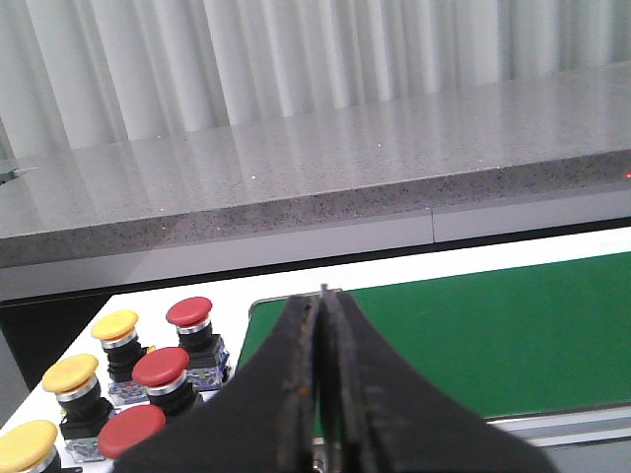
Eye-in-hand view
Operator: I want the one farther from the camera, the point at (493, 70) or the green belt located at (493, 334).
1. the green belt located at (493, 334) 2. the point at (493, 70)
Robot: 2.
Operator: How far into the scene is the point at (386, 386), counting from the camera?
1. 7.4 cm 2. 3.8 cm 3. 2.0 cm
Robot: 1.
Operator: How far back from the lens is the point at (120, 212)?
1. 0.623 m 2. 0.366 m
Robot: 1.
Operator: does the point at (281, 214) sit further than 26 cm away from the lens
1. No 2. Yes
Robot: 2.
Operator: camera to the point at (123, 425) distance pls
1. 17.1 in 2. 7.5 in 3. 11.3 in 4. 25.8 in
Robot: 3.
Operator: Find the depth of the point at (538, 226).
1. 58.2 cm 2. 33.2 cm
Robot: 1.
